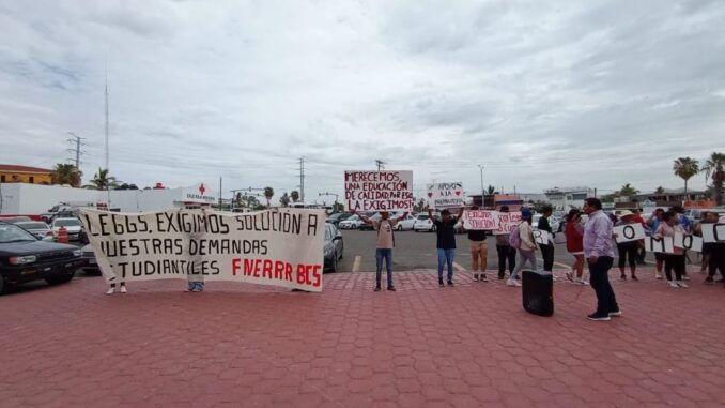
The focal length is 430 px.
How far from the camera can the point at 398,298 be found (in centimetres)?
779

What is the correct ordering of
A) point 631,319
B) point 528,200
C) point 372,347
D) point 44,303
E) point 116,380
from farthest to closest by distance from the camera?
point 528,200 → point 44,303 → point 631,319 → point 372,347 → point 116,380

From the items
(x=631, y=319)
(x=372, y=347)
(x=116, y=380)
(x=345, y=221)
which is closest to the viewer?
(x=116, y=380)

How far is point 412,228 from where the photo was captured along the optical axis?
37156mm

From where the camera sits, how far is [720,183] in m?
59.8

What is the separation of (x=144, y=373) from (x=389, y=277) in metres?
5.00

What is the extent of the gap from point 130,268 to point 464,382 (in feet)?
23.7

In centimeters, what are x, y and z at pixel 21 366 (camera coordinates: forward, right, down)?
(470, -374, 179)

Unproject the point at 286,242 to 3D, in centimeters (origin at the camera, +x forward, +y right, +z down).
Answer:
(844, -151, 76)

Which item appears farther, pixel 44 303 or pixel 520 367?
pixel 44 303

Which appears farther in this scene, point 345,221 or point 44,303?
point 345,221

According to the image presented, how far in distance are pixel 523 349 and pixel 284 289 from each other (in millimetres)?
5120

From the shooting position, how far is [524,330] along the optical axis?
18.7 feet

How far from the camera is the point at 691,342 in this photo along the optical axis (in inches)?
205

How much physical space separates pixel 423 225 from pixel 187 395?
31.0m

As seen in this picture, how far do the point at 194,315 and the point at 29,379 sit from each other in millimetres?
2473

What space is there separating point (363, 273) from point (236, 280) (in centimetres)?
370

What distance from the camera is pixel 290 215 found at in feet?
27.9

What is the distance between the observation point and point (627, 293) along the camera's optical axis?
26.2ft

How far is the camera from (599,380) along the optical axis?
13.4ft

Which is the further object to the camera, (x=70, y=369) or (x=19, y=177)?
(x=19, y=177)

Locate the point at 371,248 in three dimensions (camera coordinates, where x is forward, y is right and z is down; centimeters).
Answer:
(1886, 40, 198)

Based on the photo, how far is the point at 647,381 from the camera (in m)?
4.05
